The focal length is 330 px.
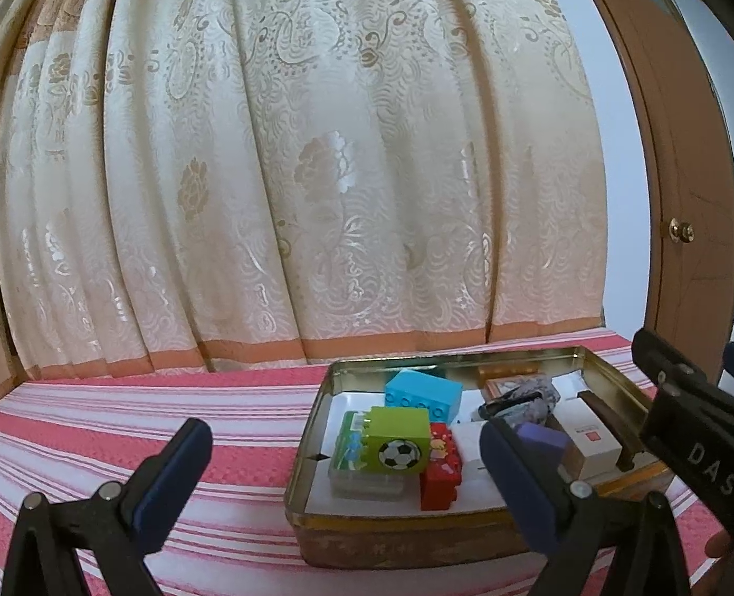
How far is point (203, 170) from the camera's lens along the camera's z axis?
14.05 inches

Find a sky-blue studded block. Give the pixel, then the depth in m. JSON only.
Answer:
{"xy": [422, 391], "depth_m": 0.277}

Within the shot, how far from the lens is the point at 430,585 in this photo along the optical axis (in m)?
0.12

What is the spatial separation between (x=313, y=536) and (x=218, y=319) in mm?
360

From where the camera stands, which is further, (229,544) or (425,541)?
(229,544)

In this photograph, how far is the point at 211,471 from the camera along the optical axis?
8.85 inches

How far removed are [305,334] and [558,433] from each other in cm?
34.3

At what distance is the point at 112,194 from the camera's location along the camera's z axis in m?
0.32

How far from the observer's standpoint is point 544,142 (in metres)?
0.38

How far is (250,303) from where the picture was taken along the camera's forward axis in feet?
1.34

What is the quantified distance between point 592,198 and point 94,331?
838 millimetres

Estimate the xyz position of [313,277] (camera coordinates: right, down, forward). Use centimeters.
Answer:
(-7.0, -2.7, 42.1)

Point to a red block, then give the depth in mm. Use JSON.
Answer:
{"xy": [441, 464], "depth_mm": 183}

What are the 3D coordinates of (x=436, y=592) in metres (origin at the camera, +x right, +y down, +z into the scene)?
(0.043, 0.159, 0.119)

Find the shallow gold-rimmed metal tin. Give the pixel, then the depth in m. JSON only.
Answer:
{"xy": [459, 533], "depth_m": 0.127}

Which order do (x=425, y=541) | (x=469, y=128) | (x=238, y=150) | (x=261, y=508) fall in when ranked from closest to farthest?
(x=425, y=541) < (x=261, y=508) < (x=238, y=150) < (x=469, y=128)

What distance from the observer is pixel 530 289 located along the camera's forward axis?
446mm

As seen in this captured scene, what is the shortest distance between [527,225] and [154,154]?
54.9cm

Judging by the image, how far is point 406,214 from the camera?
42.8 cm

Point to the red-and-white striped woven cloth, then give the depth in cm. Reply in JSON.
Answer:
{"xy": [143, 417], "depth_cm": 30.0}

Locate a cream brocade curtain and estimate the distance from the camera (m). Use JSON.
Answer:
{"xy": [301, 180], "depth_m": 0.387}

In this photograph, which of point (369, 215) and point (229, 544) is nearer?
point (229, 544)
